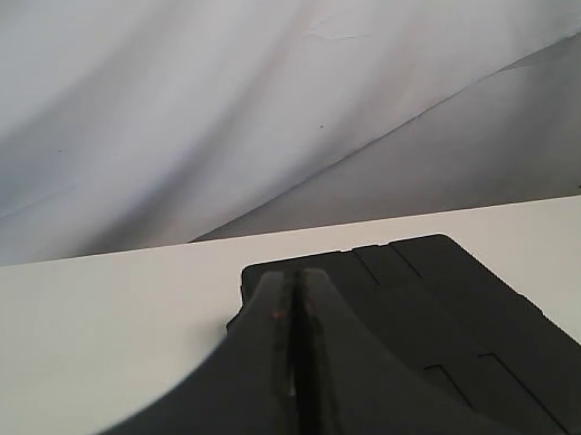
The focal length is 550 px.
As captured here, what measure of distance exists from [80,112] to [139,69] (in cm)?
10.3

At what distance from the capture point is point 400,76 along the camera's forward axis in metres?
0.84

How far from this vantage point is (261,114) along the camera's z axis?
2.708 ft

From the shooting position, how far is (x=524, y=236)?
2.212 ft

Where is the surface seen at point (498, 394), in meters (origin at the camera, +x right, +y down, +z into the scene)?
(0.120, 0.101, 0.327)

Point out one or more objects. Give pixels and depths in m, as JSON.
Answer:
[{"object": "case", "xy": [470, 334], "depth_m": 0.378}]

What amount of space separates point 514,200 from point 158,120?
0.65 m

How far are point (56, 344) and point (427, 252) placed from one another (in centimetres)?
37.3

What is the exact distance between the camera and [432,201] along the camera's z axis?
38.71 inches

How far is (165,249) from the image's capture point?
73.2 cm

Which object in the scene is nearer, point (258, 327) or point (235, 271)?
point (258, 327)

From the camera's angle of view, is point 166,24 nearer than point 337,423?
No

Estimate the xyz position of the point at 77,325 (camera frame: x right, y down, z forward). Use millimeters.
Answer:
(-223, 113, 590)

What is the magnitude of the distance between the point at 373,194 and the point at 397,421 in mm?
899

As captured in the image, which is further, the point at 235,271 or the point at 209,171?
the point at 209,171

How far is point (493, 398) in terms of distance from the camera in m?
0.32

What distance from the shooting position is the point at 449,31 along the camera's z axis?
82.3 cm

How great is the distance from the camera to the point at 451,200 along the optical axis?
0.99 meters
